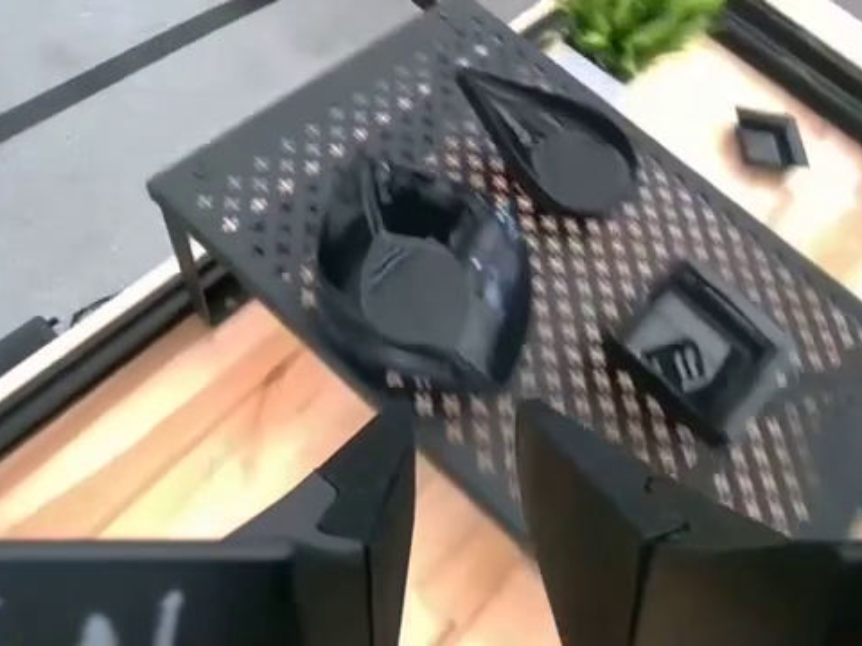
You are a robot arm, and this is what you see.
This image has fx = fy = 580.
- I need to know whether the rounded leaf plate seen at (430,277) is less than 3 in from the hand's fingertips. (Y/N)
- N
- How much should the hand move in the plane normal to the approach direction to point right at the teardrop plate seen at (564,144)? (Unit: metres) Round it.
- It's 0.06 m right and 0.04 m up in the gripper's frame.
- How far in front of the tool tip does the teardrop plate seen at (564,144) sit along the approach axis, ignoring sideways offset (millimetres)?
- About 187 mm, forward only.
